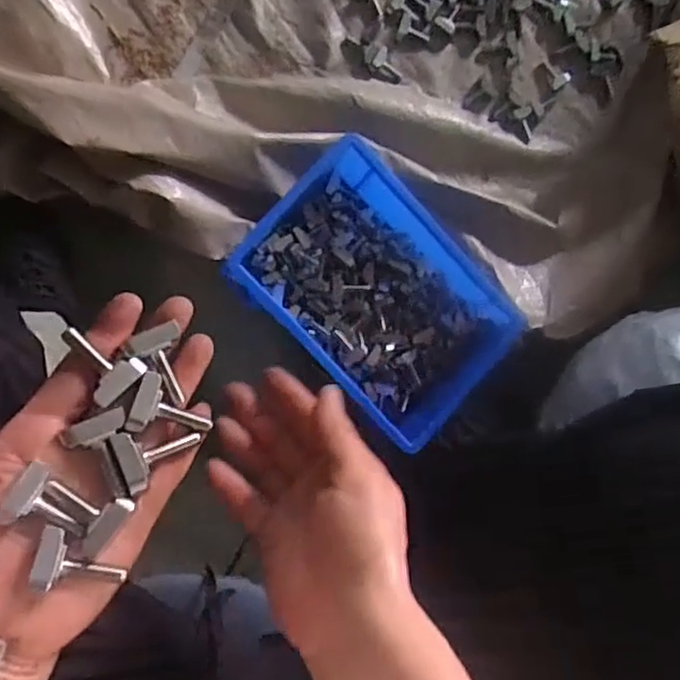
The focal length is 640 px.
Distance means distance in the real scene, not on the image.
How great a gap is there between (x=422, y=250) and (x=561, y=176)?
190mm

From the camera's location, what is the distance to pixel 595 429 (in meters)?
0.434

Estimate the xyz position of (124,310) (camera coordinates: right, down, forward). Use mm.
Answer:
(-95, -13, 283)

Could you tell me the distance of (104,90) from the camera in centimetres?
54.7

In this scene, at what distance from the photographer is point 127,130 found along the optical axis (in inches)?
21.57

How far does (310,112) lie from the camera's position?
628 millimetres

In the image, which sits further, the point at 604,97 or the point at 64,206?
the point at 604,97

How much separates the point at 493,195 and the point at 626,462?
35.4 cm

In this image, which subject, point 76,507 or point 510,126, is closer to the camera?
point 76,507

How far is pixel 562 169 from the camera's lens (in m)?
0.698

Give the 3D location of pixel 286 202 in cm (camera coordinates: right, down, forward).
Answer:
(-4.7, -12.2, 56.7)

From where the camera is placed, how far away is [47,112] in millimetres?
533

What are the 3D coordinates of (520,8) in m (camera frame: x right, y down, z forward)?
(0.196, -0.360, 0.694)

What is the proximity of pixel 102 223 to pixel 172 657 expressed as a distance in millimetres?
386

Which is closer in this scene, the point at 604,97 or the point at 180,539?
the point at 180,539

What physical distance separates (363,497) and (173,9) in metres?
0.564

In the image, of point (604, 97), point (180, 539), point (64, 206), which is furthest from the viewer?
point (604, 97)

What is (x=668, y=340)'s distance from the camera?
0.549 m

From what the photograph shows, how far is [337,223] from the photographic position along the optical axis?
2.081 ft

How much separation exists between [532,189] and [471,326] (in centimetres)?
17.5

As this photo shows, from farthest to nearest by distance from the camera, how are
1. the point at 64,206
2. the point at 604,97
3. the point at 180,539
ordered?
1. the point at 604,97
2. the point at 180,539
3. the point at 64,206

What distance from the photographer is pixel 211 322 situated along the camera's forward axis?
63.3 centimetres

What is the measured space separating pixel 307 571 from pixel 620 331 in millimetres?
452
